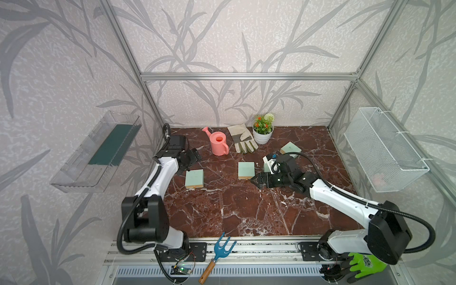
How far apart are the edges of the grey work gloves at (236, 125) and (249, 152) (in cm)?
23.9
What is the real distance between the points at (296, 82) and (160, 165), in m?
0.865
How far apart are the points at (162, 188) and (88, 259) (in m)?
0.496
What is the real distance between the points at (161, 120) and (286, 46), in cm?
89.4
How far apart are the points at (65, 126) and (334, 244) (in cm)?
99.8
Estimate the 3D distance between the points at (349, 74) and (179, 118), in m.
1.070
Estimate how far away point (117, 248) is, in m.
0.391
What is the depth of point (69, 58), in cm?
58.8
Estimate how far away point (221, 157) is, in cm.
108.3
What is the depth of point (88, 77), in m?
0.666
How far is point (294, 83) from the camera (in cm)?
102.5
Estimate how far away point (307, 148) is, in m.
1.124
